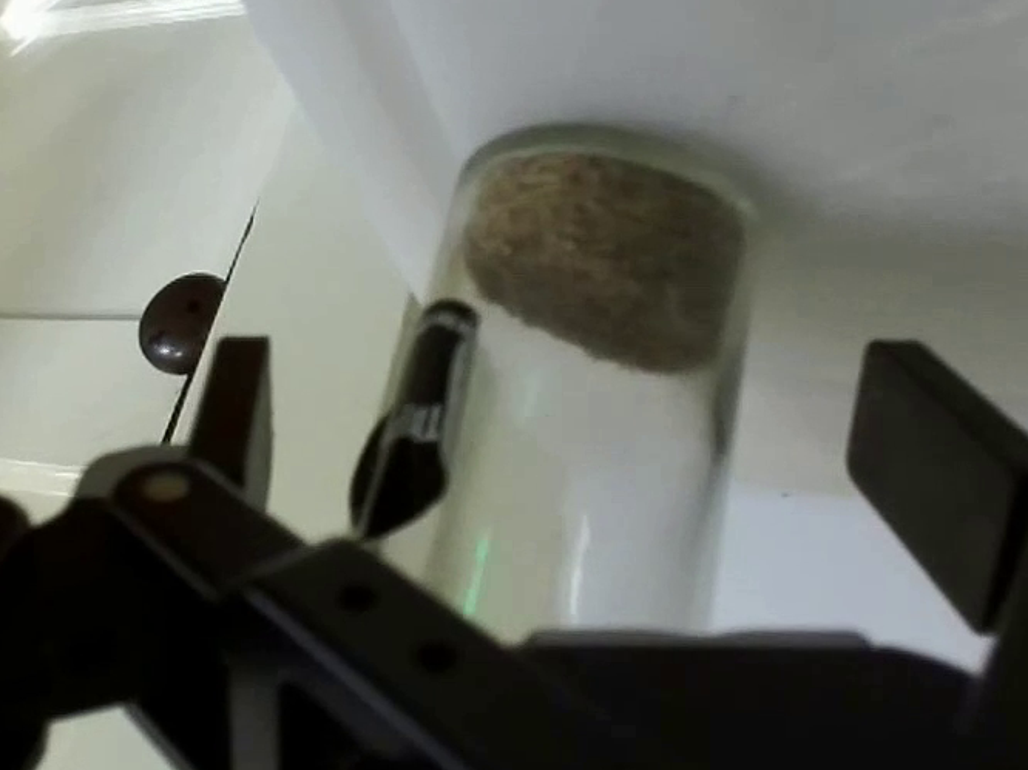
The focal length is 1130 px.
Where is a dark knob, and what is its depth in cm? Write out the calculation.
Location: (178, 315)
Edges: (160, 369), (193, 274)
Span in the image = sqrt((193 - 160)**2 + (369 - 274)**2) = 101 px
True span ~ 5.4 cm
Depth = focal length * true span / span in the image = 1130 * 5.4 / 101 = 60.4 cm
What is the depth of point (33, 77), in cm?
91.2
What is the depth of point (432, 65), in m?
0.154
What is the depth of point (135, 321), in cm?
70.0
